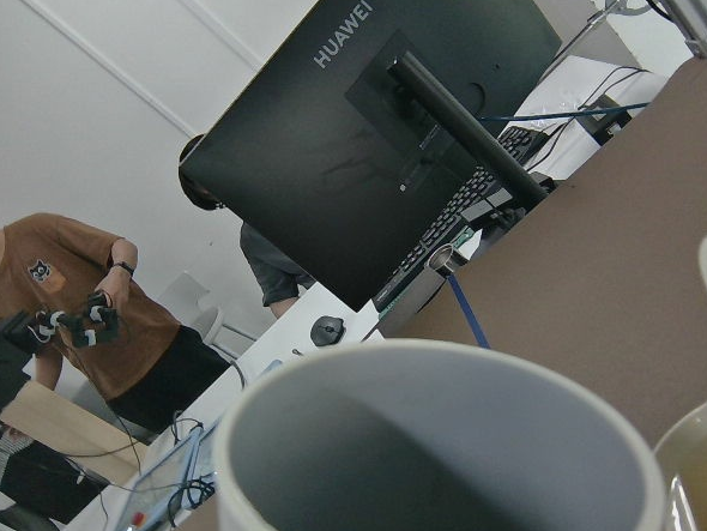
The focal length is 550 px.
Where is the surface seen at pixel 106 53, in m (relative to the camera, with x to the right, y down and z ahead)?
(-1.033, -0.886, 2.332)

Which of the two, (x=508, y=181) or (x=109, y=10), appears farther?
(x=109, y=10)

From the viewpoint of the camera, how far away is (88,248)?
75.03 inches

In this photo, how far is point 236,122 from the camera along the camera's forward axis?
0.691 meters

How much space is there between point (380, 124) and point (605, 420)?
66.6cm

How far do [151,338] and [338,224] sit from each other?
1377 millimetres

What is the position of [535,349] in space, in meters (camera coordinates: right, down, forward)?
(0.171, 0.079, 0.520)

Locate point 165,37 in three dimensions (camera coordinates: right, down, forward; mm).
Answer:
(-782, -950, 2329)

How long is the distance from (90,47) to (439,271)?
6.846 feet

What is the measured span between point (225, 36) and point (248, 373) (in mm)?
1572

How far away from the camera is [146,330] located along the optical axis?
6.283 ft

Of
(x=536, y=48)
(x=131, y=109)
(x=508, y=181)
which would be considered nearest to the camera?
(x=508, y=181)

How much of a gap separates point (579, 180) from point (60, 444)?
155.2 cm

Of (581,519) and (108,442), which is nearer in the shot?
(581,519)

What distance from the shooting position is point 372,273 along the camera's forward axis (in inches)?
31.12

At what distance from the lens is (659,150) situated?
56.6 cm

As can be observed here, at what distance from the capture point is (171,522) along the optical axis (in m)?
1.139

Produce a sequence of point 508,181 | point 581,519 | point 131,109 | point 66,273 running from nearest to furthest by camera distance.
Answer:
point 581,519, point 508,181, point 66,273, point 131,109

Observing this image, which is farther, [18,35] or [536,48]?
[18,35]

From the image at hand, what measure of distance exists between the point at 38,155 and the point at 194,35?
881 mm

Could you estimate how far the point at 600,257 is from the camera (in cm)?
53.4

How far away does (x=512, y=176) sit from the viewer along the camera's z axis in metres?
0.730

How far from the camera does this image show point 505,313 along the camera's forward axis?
1.937 ft
